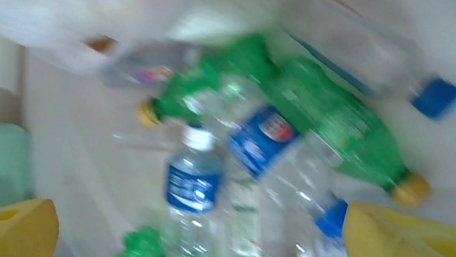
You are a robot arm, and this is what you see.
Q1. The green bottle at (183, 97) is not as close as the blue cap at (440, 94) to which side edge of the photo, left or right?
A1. right

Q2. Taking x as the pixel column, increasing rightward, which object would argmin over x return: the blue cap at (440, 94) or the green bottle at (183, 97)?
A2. the green bottle

